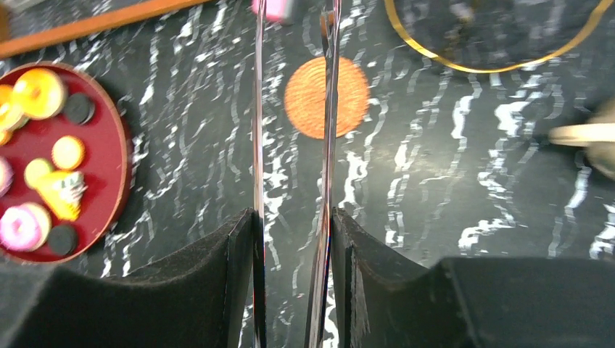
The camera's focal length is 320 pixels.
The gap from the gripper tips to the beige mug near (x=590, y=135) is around 0.30 meters.
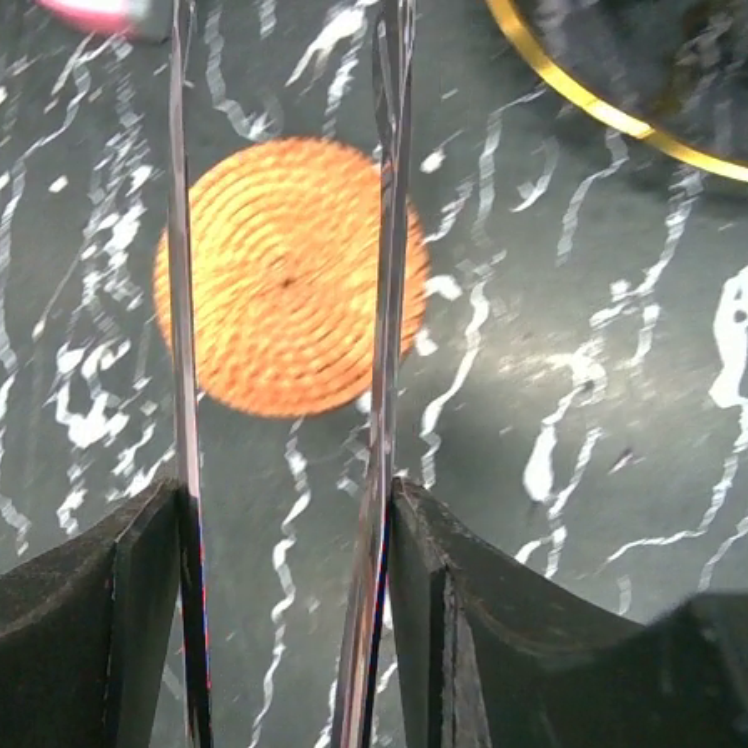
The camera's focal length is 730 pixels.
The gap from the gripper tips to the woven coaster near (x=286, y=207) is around 0.16 meters.
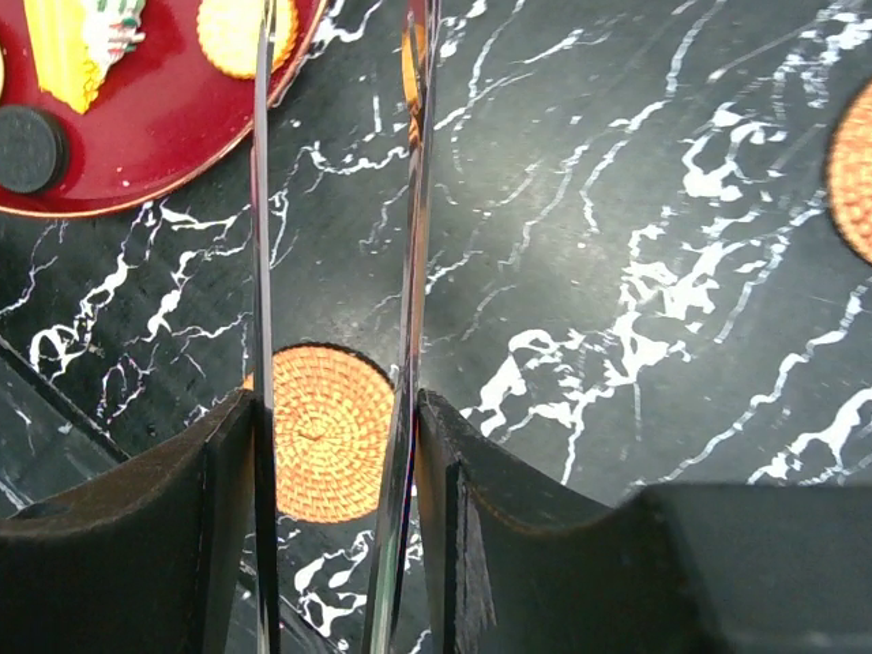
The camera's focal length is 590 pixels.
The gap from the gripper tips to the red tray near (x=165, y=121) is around 0.22 meters.
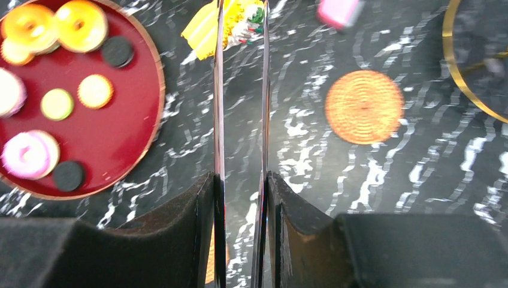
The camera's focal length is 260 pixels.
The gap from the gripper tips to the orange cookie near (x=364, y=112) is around 0.28 meters.
